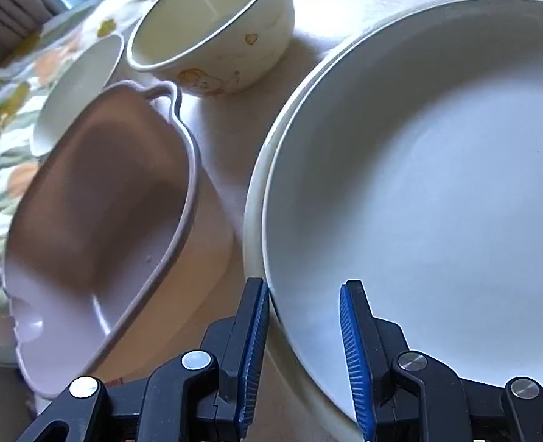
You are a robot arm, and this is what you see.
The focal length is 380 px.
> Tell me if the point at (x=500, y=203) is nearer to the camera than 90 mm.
no
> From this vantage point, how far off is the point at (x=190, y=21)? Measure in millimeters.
approximately 239 mm
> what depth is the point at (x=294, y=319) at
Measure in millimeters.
approximately 125 mm
